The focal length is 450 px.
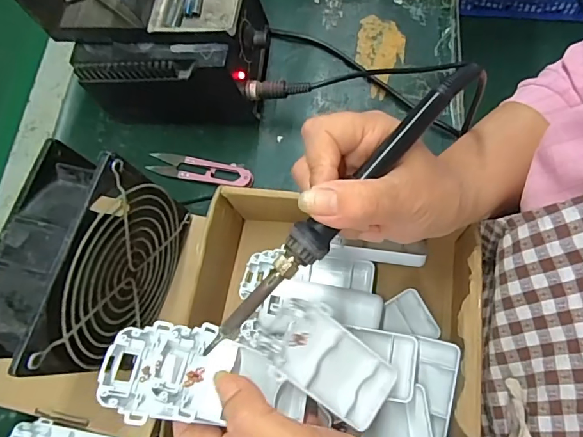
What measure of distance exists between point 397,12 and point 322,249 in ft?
1.140

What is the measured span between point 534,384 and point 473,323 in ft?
0.178

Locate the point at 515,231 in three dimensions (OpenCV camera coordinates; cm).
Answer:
(14.3, 0.8, 27.2)

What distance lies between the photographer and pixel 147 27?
36.6 centimetres

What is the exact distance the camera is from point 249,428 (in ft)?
0.725

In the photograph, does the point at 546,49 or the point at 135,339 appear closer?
the point at 135,339

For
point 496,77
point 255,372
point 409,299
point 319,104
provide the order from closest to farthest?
point 255,372 → point 409,299 → point 319,104 → point 496,77

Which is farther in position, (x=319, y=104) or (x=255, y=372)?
(x=319, y=104)

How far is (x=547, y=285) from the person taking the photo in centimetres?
25.3

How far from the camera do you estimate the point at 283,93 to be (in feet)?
1.347

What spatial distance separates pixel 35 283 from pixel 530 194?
0.290m

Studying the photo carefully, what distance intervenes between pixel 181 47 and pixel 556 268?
0.320m

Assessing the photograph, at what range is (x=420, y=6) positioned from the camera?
46.5cm

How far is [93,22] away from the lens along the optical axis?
1.341 feet

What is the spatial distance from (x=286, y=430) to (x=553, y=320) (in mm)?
163

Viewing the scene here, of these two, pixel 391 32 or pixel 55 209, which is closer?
pixel 55 209

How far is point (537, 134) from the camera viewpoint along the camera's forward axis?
0.995ft

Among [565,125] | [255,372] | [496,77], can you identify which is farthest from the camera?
[496,77]

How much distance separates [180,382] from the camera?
0.265 metres

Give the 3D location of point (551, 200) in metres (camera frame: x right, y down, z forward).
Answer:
(0.163, -0.011, 0.264)

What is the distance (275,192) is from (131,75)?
16.4cm

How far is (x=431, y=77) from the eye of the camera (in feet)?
1.437

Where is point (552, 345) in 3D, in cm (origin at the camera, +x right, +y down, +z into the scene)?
(15.3, 7.4, 24.8)
